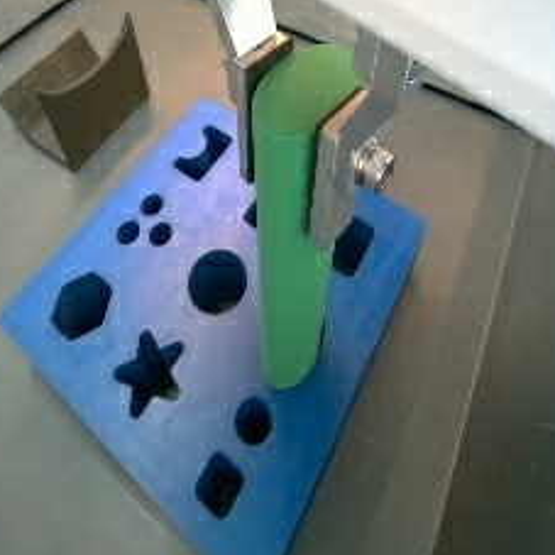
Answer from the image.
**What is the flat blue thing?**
A board with shaped holes

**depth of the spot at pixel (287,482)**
0.217 m

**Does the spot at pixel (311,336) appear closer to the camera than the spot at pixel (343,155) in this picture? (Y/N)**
N

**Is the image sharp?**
No, it looks somewhat soft and low in resolution.

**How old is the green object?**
I can't tell its age from a photo.

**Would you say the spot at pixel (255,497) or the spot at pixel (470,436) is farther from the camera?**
the spot at pixel (470,436)

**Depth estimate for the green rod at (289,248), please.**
0.156 m

